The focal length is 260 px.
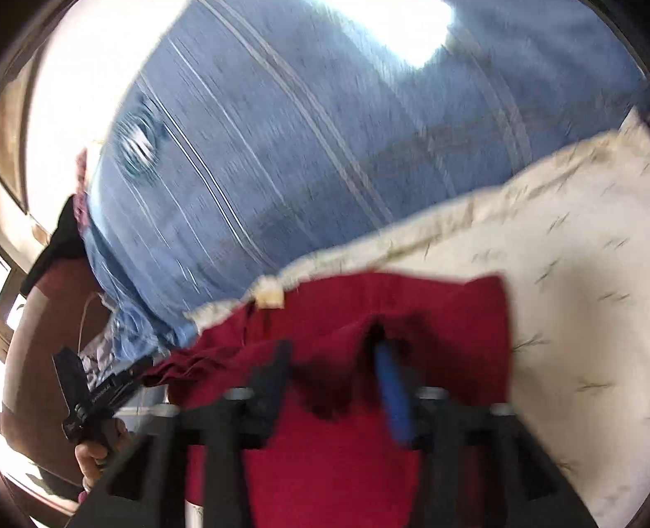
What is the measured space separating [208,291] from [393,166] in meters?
0.327

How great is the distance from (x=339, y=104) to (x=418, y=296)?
0.545 feet

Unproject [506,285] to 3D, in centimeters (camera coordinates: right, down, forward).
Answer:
(11.2, 1.2, 12.8)

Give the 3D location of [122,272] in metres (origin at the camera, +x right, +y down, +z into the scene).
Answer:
(-0.496, 0.014, 0.476)

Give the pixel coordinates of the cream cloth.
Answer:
(574, 327)

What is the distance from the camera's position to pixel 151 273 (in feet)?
1.347

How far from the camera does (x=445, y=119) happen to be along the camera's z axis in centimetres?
16.1

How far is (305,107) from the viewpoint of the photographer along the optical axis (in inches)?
7.69

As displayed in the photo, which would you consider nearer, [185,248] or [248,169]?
[248,169]

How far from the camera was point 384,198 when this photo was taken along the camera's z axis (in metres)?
0.225

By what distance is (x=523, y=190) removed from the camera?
0.155m

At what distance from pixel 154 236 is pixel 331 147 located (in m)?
0.331

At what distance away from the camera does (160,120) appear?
0.792ft

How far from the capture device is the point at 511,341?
10.9 cm

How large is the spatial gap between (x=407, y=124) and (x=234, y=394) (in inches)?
8.27

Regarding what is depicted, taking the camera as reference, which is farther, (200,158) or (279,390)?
(200,158)

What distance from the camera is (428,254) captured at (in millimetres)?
189

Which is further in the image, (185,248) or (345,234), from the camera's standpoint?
(185,248)
